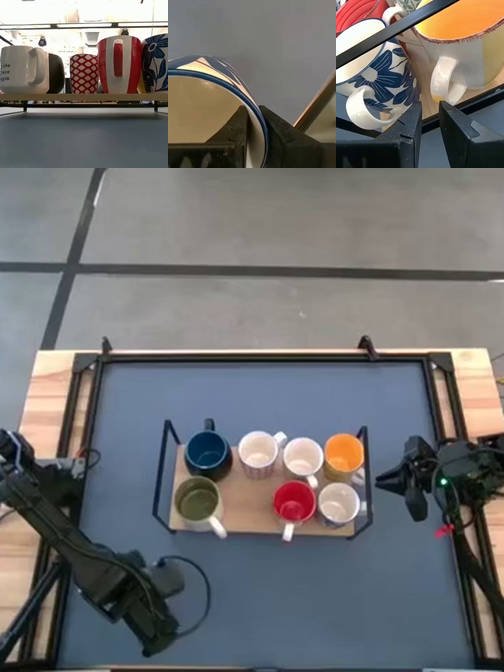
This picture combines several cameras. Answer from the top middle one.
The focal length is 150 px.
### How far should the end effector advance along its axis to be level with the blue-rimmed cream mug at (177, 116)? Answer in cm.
0.5 cm.

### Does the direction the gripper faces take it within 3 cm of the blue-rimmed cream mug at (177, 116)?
nope

